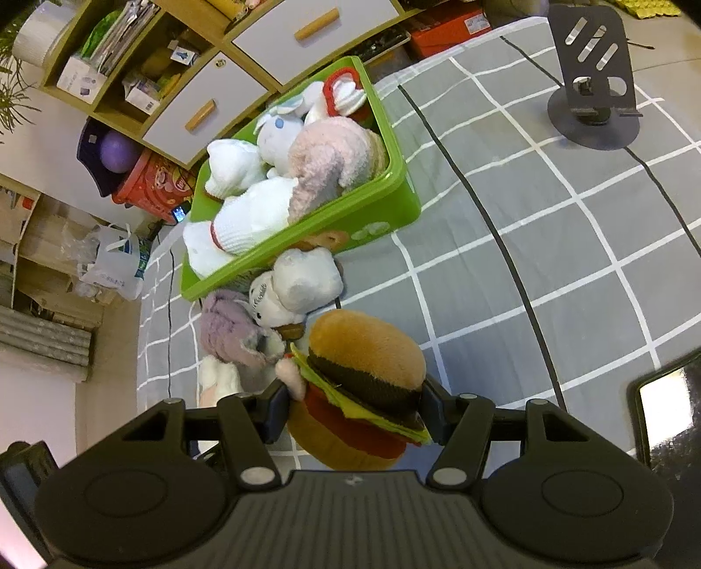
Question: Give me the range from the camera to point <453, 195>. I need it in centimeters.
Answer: 23.9 cm

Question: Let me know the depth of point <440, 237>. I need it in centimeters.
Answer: 23.9 cm

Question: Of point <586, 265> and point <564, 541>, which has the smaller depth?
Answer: point <564, 541>

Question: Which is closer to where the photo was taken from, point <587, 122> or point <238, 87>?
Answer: point <587, 122>

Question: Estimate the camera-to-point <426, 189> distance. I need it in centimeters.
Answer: 25.7 cm

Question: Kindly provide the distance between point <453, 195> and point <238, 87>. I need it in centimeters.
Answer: 75.9 cm

